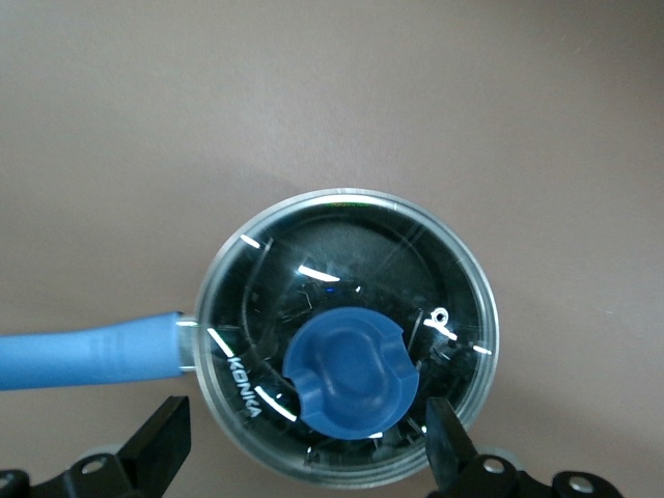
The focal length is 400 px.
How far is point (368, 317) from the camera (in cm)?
19.0
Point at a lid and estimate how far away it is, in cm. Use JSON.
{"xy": [375, 267], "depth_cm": 28.2}
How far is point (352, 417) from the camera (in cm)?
19.2
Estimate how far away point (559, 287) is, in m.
0.317
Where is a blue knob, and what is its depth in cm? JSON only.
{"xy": [349, 367], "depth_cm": 19.1}
